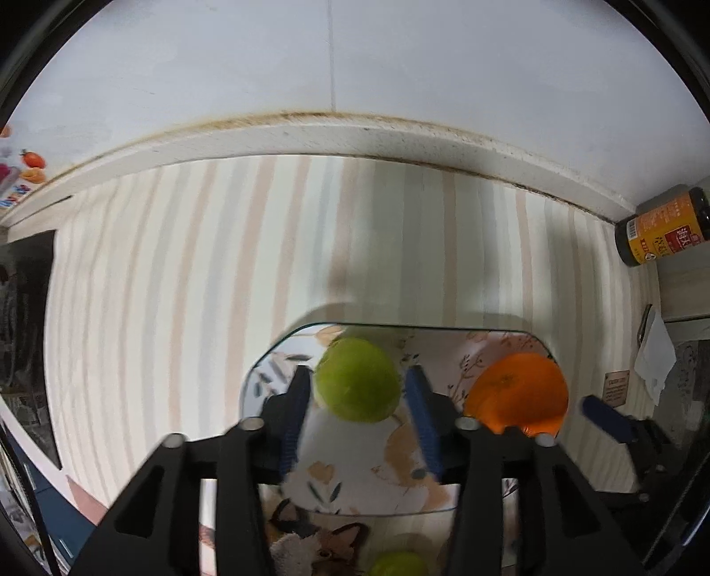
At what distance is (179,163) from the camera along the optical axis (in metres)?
0.226

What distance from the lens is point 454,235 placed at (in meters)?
0.227

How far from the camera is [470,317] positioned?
0.219m

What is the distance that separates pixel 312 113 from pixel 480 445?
0.815 ft

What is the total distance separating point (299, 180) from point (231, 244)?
85mm

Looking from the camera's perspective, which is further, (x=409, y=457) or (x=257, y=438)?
(x=409, y=457)

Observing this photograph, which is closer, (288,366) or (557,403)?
(557,403)

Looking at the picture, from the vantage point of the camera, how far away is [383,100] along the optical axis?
0.172 meters

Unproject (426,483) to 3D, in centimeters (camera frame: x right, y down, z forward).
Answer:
(5.9, 15.5, 18.9)

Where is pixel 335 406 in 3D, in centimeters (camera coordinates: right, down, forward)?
(-1.3, 6.4, 15.6)

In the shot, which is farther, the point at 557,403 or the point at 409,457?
the point at 409,457

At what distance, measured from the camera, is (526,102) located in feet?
0.452

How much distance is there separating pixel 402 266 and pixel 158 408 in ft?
0.877

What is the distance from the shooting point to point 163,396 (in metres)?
0.200

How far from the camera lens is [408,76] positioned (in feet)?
0.469

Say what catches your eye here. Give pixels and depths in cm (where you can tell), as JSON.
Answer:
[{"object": "green fruit", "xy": [357, 379], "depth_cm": 15.4}, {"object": "flowered plate", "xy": [355, 496], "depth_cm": 18.0}, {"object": "white ledge", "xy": [333, 138], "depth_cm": 20.9}, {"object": "orange label", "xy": [661, 231]}]

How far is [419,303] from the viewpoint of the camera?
0.219 m

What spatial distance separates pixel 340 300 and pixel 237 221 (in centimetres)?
11.8
